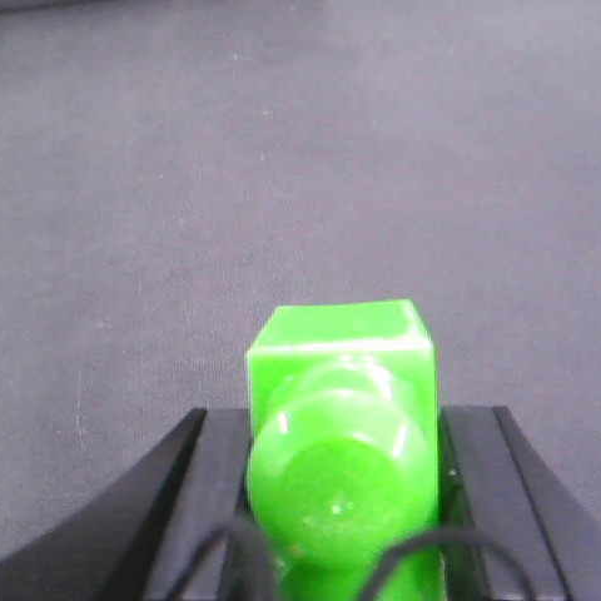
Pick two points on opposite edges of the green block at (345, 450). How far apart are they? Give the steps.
Actual span ~ 2.9 cm
Edge pixels: (251, 450), (438, 450)
Span in pixels = 438 - 251 = 187 px
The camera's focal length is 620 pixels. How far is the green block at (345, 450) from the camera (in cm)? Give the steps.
Distance from the camera = focal length * actual span / span in pixels = 620 * 2.9 / 187 = 9.6 cm
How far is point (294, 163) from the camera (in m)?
0.646
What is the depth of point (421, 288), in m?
0.541
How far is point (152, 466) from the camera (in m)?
0.098
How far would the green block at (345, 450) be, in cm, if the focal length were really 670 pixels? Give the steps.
Distance from the camera = focal length * actual span / span in pixels = 670 * 2.9 / 187 = 10.4 cm
